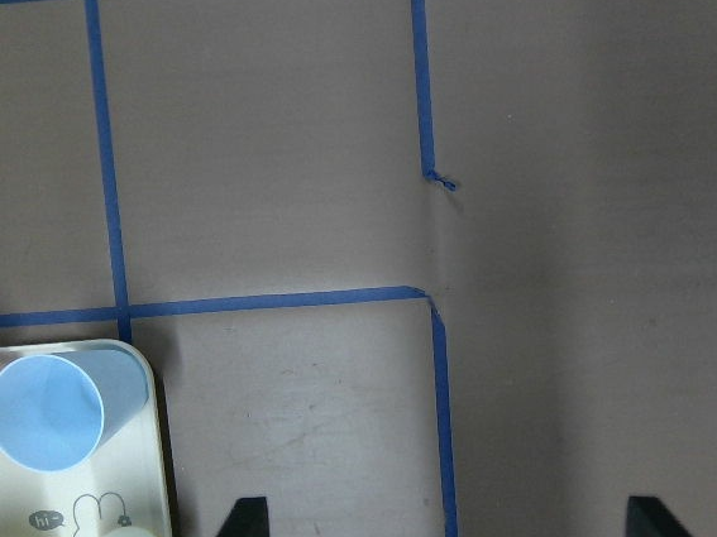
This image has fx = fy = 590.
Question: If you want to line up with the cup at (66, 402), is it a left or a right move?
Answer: Left

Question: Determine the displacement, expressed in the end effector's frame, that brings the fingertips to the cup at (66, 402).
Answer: Left: 0.268 m, then down: 0.051 m, then forward: 0.269 m

